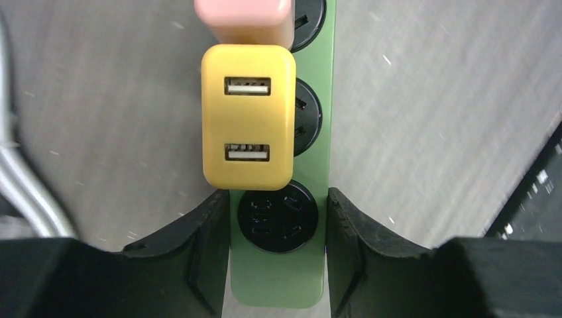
(1) Distance of the yellow plug located at (249, 116) from the gripper fingertips?
Solution: 74 mm
(2) How far off is the strip located at (278, 277) from the hand's fingertips?
Solution: 41 mm
